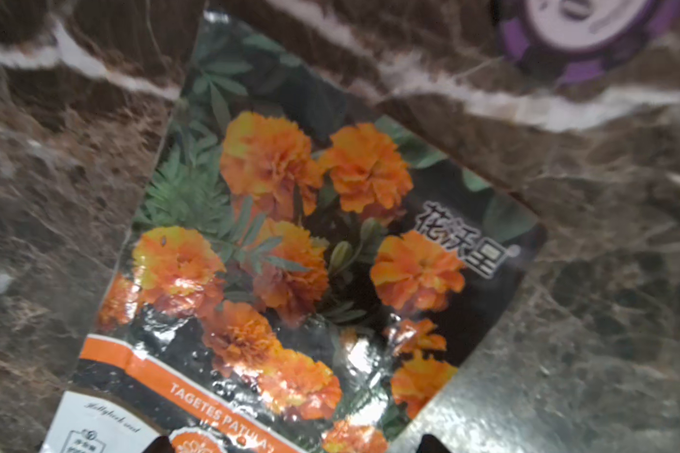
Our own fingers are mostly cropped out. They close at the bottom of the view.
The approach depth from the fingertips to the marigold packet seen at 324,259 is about 0.029 metres.
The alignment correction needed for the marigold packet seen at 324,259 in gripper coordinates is 0.010 metres right and 0.045 metres up.
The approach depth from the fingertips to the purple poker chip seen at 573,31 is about 0.033 metres.
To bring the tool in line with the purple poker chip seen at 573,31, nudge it right.
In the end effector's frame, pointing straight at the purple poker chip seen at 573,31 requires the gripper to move up.
